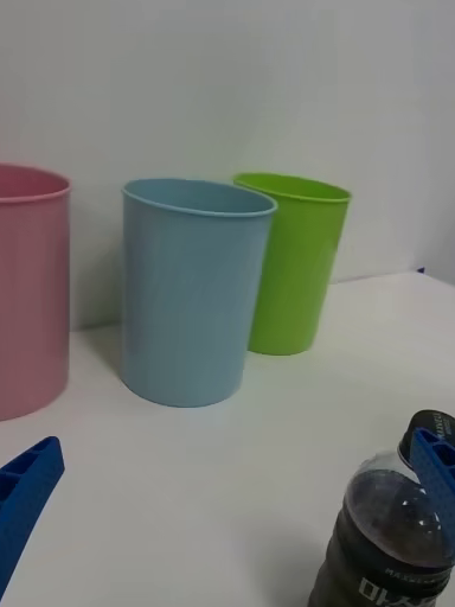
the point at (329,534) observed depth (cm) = 38.1
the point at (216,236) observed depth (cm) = 43.7
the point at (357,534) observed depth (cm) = 25.0
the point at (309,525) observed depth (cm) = 38.7
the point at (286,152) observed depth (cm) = 71.1
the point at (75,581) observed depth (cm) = 32.3
